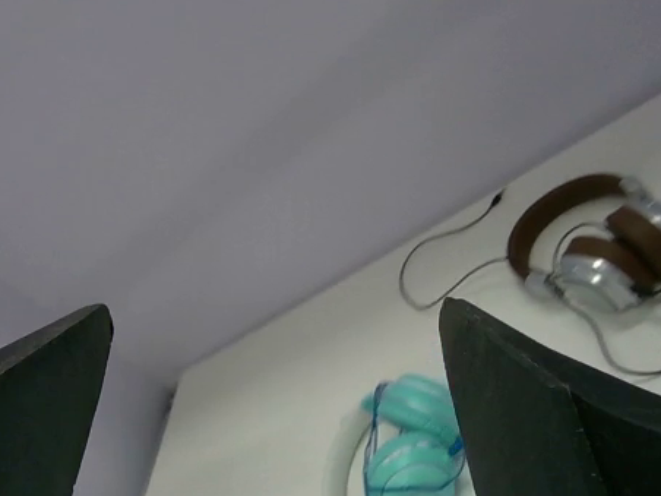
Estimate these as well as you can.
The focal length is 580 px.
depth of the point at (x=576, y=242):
22 in
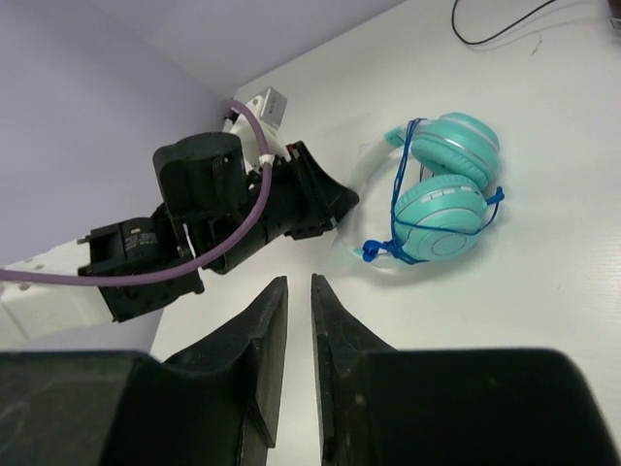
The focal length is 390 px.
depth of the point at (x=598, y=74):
14 in
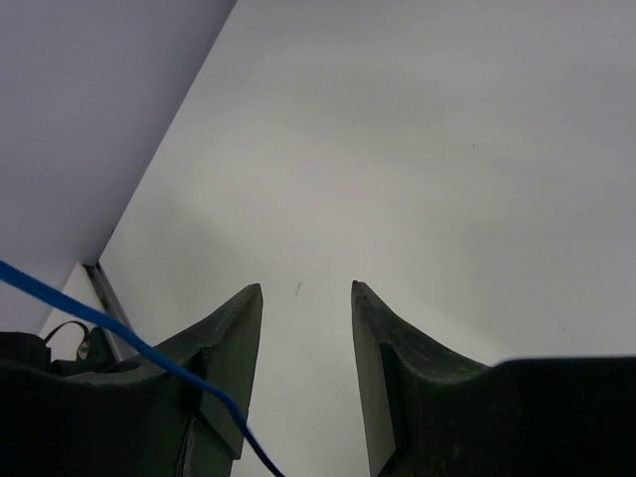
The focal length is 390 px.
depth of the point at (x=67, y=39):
23 in
